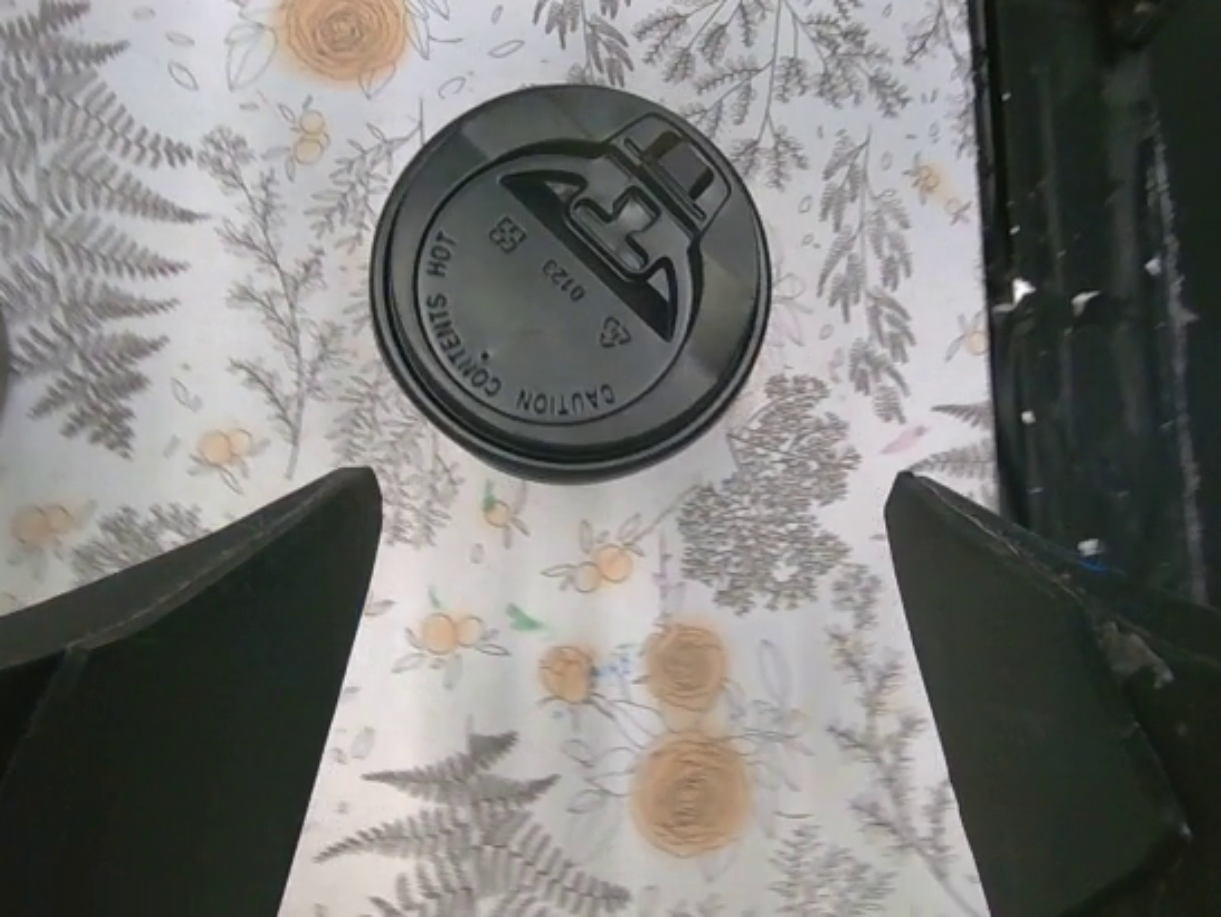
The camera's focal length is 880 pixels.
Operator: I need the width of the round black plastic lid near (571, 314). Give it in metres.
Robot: 0.084
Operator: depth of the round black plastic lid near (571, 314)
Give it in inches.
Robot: 7.3
